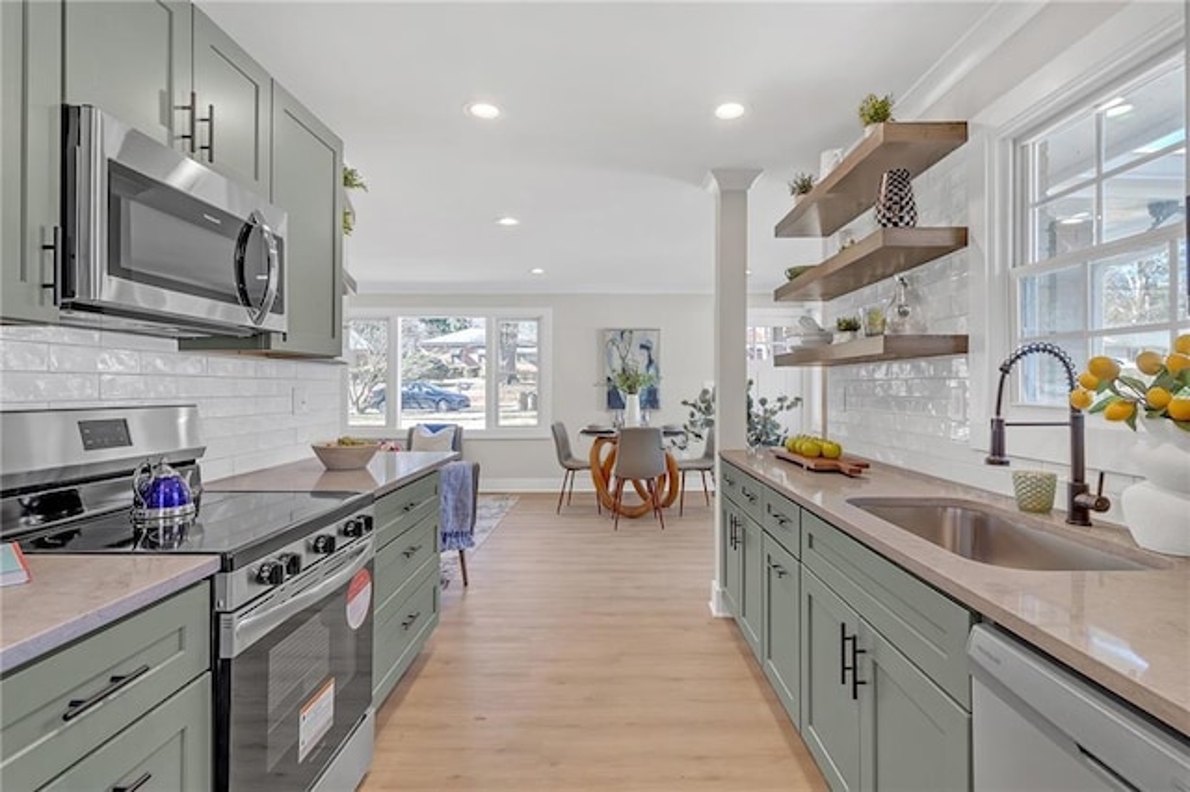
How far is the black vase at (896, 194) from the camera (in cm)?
229.1
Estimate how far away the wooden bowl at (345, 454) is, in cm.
250.8
